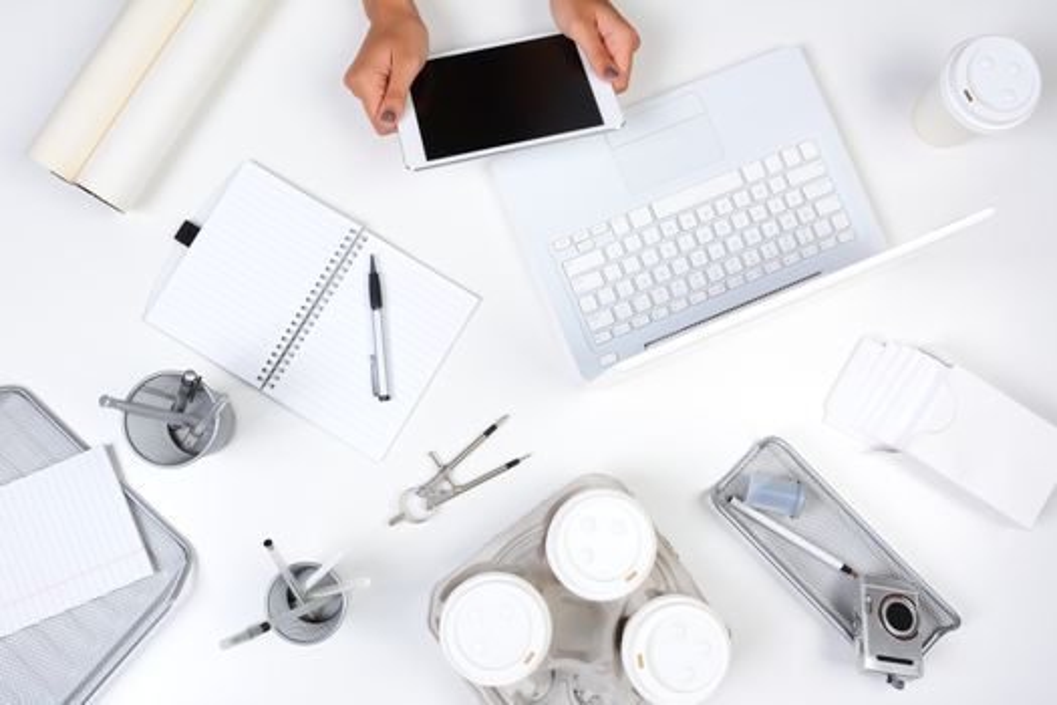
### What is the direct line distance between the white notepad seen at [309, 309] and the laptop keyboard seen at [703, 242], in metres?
About 0.382 metres.

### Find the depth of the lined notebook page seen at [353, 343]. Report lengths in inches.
The camera is 53.1 inches from the lined notebook page seen at [353, 343].

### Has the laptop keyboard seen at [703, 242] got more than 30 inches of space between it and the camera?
Yes.

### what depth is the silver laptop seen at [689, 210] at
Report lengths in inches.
That's 54.1 inches.

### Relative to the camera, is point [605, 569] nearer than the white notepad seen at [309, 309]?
Yes.

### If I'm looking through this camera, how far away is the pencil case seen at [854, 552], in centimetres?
I'd say 134.3 centimetres.

